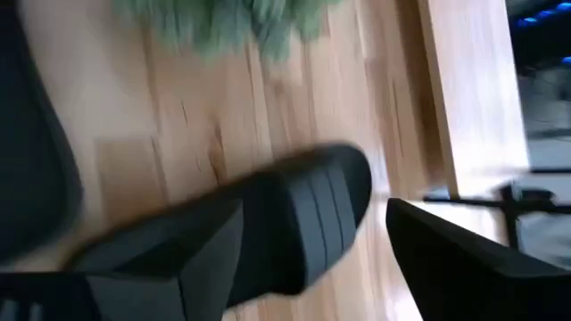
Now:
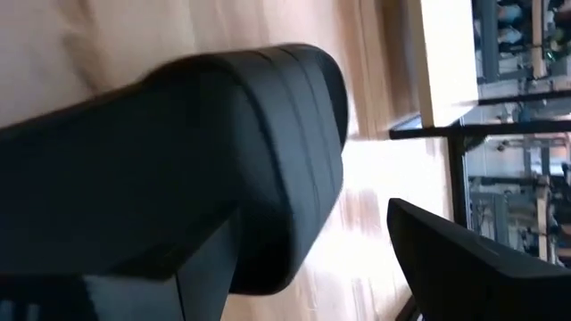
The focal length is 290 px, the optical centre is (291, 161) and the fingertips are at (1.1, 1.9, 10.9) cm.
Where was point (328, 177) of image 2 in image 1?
[339, 239]
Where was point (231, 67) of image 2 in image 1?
[281, 175]
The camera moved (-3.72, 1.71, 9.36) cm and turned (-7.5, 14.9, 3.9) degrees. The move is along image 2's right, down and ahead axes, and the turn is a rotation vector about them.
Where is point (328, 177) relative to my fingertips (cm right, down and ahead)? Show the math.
In image 1: (339, 239)
Lens distortion: small
With the camera's turn undone = (339, 239) rotated by (7.5, -14.9, -3.9) degrees = (267, 198)
Shift in x = 267 - 328 = -61 px
Pixels from centre = 267 - 291 = -24 px
Depth = (focal length · move right - pixels from centre · move ahead) / shift = (290 · (-3.72) - (-24) · 9.36) / (-61) = (-1078.8 - (-224.64)) / (-61) = -854.16 / (-61) = 14.0 cm
Right of the camera = (x - centre x) · depth / focal length = (328 - 291) · 14.0 / 290 = 1.8 cm
Down from the camera = (y - centre y) · depth / focal length = (177 - 161) · 14.0 / 290 = 0.8 cm
Offset = (right, down, depth) - fingertips = (1.8, 0.8, 14.0) - (1.1, 1.9, 10.9) = (0.7, -1.1, 3.1) cm
Would closing now pinch that exact spot? no
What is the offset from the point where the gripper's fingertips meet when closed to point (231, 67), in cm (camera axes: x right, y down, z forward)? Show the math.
In image 1: (281, 175)
Lens distortion: small
With the camera's turn undone = (281, 175) rotated by (7.5, -14.9, -3.9) degrees = (203, 140)
Shift in y = 140 - 67 = 73 px
Pixels from centre = 140 - 161 = -21 px
Depth = (focal length · move down - pixels from centre · move ahead) / shift = (290 · 1.71 - (-21) · 9.36) / 73 = (495.9 - (-196.56)) / 73 = 692.46 / 73 = 9.5 cm
Right of the camera = (x - centre x) · depth / focal length = (231 - 291) · 9.5 / 290 = -2.0 cm
Down from the camera = (y - centre y) · depth / focal length = (67 - 161) · 9.5 / 290 = -3.1 cm
Offset = (right, down, depth) - fingertips = (-2.0, -3.1, 9.5) - (1.1, 1.9, 10.9) = (-3.1, -5.0, -1.4) cm
Would closing now pinch that exact spot? no
